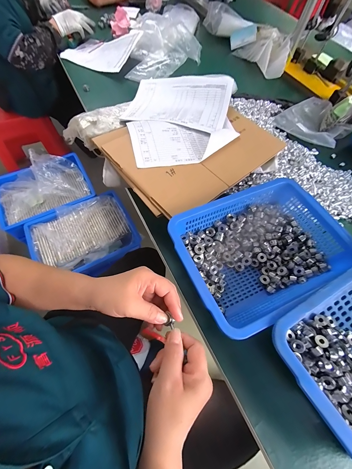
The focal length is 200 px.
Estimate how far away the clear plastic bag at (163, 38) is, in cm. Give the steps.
Edge pixels: (165, 6), (165, 78)
True size: about 27.6 cm
Apparent size = 78 - 6 = 72 px
Depth = focal length * true size / apparent size = 200 * 27.6 / 72 = 76.7 cm
